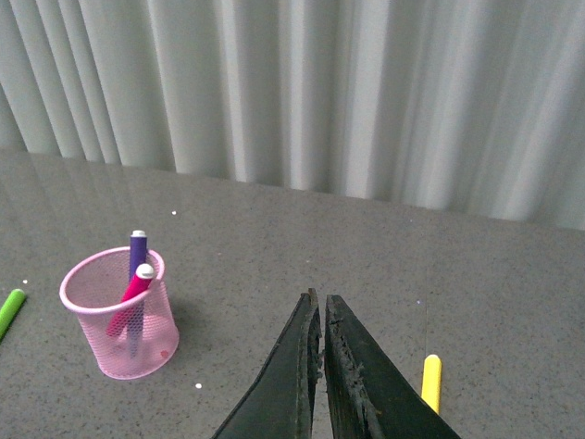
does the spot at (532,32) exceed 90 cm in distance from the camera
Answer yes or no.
no
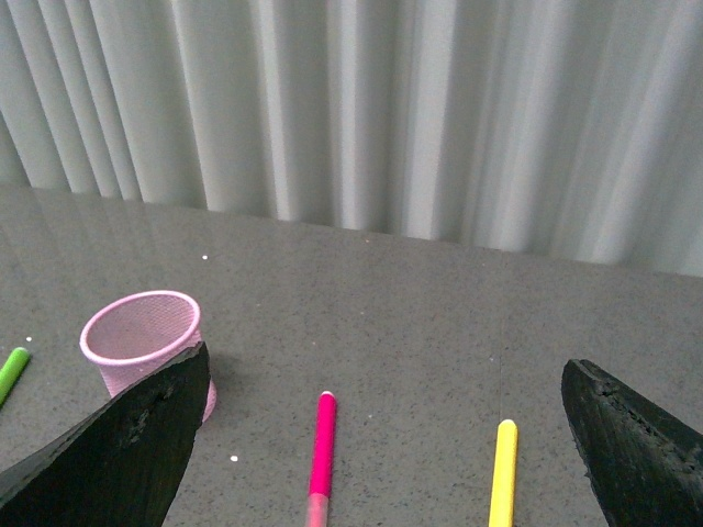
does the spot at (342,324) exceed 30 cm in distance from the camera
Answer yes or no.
yes
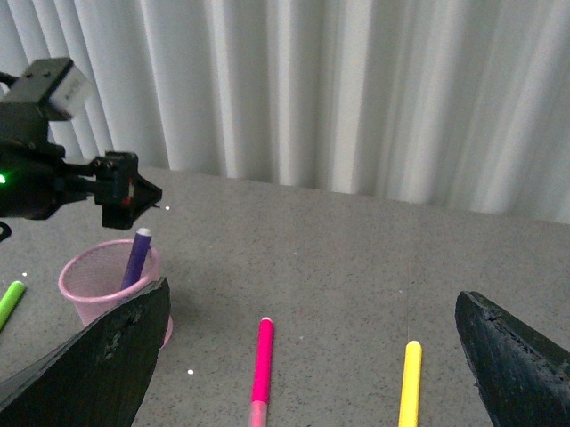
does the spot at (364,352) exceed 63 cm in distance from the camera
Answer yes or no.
no
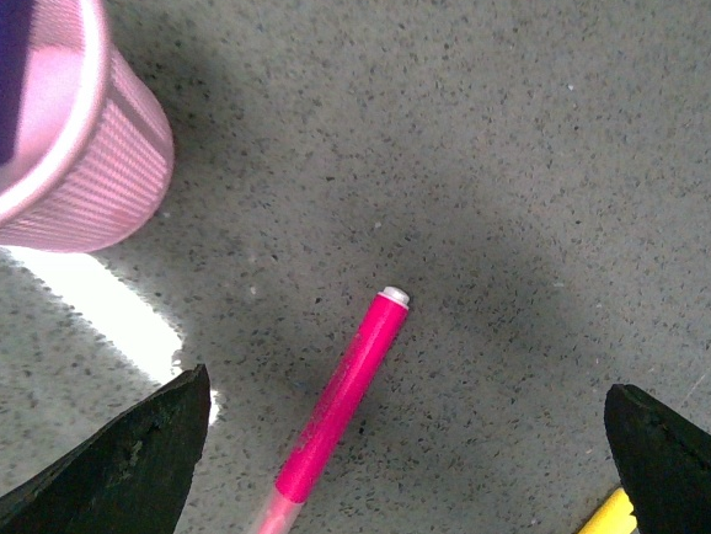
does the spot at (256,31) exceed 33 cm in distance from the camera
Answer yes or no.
no
